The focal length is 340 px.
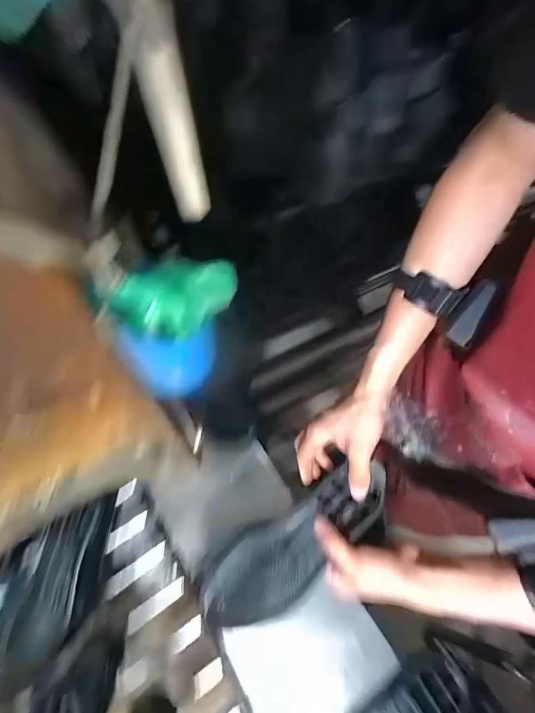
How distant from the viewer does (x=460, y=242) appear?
37.7 centimetres

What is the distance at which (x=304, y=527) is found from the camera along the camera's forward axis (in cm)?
46.4

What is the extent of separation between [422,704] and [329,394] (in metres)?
1.036

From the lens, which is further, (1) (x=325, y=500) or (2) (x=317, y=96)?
(1) (x=325, y=500)

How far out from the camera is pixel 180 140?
0.369m

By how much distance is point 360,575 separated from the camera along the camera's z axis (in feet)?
1.385

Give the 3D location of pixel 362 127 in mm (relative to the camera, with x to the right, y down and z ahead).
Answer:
(121, -289, 436)

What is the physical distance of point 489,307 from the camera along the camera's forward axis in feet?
1.179

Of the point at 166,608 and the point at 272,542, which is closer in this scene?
the point at 272,542

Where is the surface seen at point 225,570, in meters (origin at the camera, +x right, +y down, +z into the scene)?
(-0.057, 0.290, 0.466)

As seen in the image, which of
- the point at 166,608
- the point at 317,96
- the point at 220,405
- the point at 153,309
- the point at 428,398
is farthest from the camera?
the point at 220,405

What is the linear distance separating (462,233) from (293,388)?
3.574ft

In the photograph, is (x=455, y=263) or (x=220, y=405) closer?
(x=455, y=263)

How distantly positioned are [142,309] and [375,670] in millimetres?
672

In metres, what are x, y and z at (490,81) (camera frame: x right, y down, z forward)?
(0.306, -0.378, 0.473)

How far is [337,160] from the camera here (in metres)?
0.477

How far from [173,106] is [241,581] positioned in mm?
563

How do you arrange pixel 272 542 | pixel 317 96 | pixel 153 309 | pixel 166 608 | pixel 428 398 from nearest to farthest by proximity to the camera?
pixel 153 309, pixel 317 96, pixel 272 542, pixel 428 398, pixel 166 608

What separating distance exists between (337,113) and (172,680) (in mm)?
867

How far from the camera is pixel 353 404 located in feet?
1.347

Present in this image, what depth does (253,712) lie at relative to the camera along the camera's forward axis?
552 millimetres

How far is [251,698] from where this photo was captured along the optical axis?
0.562 metres

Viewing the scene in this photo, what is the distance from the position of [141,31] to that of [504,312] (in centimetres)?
41.2
